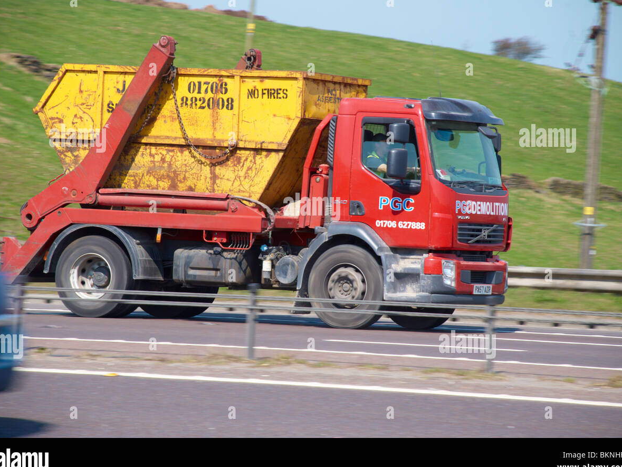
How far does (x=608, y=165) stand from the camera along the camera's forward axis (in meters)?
30.5

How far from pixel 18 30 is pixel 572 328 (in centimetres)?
2896

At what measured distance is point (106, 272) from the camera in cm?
1297

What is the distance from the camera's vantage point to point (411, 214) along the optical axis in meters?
11.4

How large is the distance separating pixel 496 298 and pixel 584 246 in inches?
263

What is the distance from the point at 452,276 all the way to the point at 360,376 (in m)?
3.64

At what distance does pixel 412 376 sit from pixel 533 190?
19.4 m

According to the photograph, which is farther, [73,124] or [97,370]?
[73,124]

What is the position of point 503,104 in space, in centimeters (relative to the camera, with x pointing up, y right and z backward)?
(570, 849, -3492)

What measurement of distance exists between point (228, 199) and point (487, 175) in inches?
156

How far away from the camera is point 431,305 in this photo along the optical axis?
8711 mm

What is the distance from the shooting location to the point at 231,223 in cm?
1224

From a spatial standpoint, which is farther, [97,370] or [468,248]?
[468,248]

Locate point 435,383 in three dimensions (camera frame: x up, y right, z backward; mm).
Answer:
(-1481, 1229, -7799)

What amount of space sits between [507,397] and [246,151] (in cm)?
642

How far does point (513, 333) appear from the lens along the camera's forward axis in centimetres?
1257

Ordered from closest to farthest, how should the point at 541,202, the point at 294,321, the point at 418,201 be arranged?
the point at 418,201 < the point at 294,321 < the point at 541,202

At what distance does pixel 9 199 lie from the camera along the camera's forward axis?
21.9m

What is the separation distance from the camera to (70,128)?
1314 cm

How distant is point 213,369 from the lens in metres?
8.25

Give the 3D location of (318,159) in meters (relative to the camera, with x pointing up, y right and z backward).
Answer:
(1.15, 0.12, -12.21)
